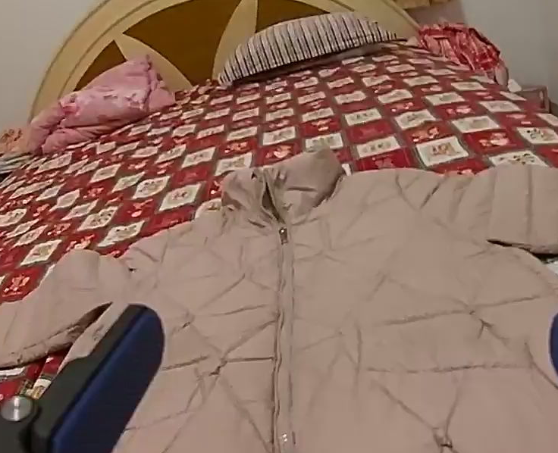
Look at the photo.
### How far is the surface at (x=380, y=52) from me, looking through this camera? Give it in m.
About 1.43 meters

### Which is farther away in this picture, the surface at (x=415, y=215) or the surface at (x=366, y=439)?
The surface at (x=415, y=215)

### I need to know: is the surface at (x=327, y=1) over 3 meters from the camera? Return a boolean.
False

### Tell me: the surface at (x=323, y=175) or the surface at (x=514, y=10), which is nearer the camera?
The surface at (x=323, y=175)

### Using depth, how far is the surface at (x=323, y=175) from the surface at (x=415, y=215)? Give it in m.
About 0.18 meters

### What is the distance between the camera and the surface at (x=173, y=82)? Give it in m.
About 1.83 meters

